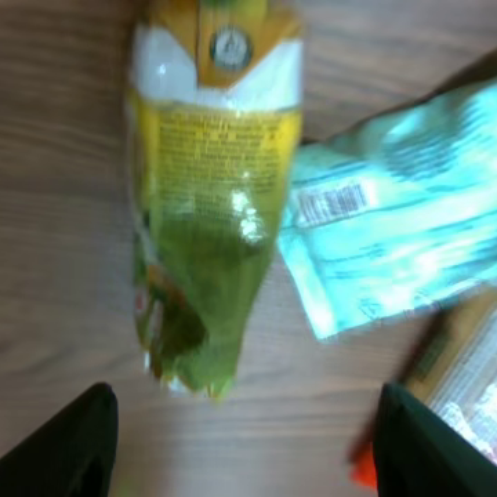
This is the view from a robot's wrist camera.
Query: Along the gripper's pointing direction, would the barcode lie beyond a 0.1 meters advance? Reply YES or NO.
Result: NO.
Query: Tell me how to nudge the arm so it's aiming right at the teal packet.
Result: Right: 0.080 meters / up: 0.025 meters.
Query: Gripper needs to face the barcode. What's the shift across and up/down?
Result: Right: 0.033 meters / up: 0.014 meters.
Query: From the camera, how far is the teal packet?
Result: 0.149 meters.
